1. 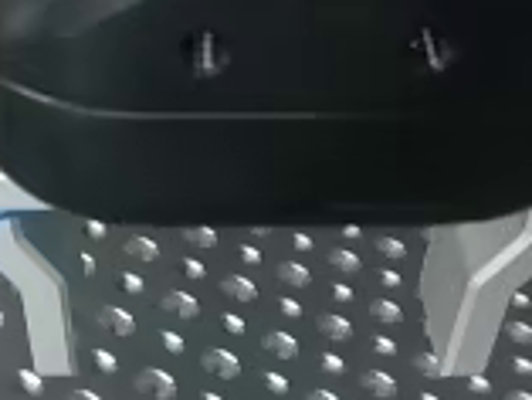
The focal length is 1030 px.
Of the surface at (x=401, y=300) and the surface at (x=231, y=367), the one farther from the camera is the surface at (x=401, y=300).
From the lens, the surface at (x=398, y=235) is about 31.9 cm away.
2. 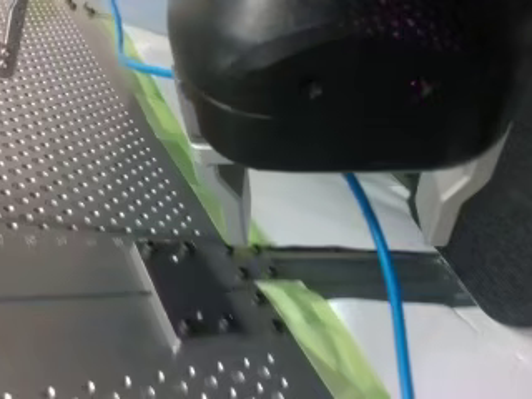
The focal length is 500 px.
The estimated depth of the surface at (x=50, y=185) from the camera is 41.7 cm.
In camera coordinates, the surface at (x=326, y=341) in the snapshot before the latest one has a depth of 27.3 cm.
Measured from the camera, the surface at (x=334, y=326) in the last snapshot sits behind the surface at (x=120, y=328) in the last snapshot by 7.9 cm.
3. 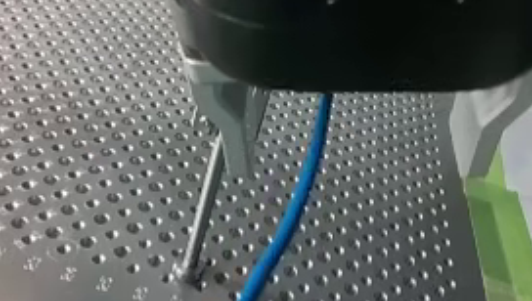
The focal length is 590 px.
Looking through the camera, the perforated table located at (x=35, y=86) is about 45.9 cm away.
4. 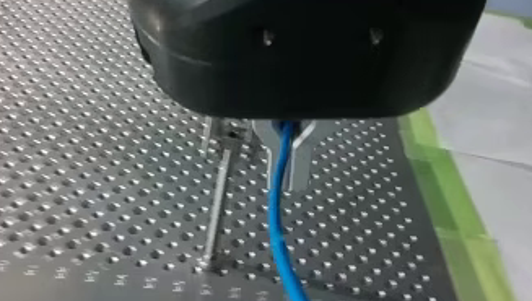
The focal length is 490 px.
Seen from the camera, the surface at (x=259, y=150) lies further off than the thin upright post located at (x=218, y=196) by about 15.7 cm.
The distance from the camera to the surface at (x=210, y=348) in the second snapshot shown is 33.1 cm.
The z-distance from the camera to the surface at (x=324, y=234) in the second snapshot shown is 54.4 cm.
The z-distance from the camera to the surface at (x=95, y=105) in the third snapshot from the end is 57.7 cm.
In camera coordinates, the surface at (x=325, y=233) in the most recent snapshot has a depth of 41.1 cm.
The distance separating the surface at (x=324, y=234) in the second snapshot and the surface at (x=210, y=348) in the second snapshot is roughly 24.3 cm.
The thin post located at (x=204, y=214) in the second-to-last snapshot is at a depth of 32.4 cm.
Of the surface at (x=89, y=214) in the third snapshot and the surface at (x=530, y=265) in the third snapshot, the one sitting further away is the surface at (x=530, y=265) in the third snapshot.
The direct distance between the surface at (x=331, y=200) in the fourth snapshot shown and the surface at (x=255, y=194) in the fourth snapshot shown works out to 6.9 cm.
